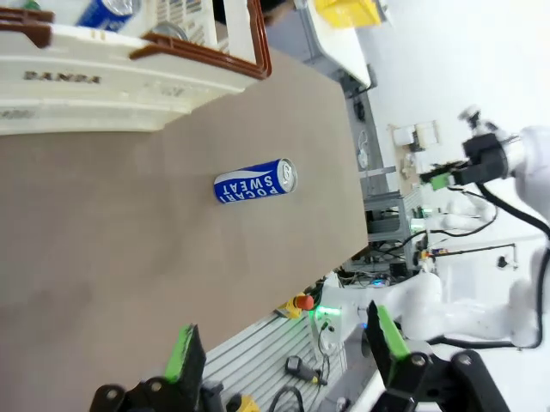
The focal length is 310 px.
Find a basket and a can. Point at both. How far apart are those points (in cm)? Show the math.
Basket: at (129, 81), depth ~ 24.0 cm
Can: at (255, 181), depth ~ 44.9 cm
Difference in the image plane ~ 12.4 cm
Depth difference = 44.9 - 24.0 = 20.9 cm
Distance = sqrt(difference in the image plane**2 + depth difference**2) = sqrt(12.4**2 + 20.9**2) = 24.3 cm
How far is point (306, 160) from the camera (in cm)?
76.5
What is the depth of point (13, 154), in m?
0.25
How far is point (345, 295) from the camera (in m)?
0.94
